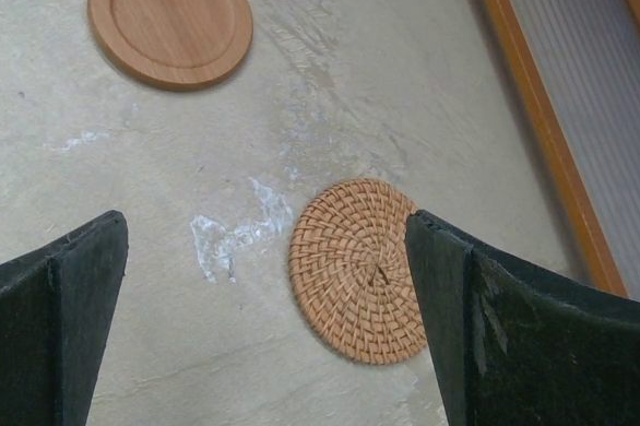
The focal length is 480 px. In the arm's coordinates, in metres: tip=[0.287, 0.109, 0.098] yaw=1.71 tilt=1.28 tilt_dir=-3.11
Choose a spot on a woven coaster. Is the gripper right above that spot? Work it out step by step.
Woven coaster: at (347, 259)
Going straight down, the gripper lands at: (205, 266)
Gap right in the image ≈ 0.076 m
Gap up in the image ≈ 0.008 m
Image right, in the arm's axes = (cos(yaw), sin(yaw)) = (cos(1.71), sin(1.71)) = (-0.139, 0.990)
Image up, in the arm's axes = (-sin(yaw), cos(yaw)) = (-0.990, -0.139)
Move = gap right * image right + gap up * image up = 0.076 * (-0.139, 0.990) + 0.008 * (-0.990, -0.139) = (-0.018, 0.074) m
Goal = tip + move = (0.287, 0.109) + (-0.018, 0.074) = (0.269, 0.183) m
Distance to move = sqrt((-0.018)^2 + 0.074^2) = 0.076 m
Lined up (within 0.02 m)? 0.076 >= 0.02, so no
